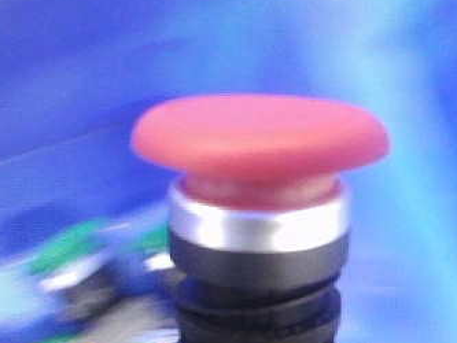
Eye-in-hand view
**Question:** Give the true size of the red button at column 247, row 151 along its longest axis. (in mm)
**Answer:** 38 mm

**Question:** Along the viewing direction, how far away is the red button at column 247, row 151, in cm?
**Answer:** 9.3 cm

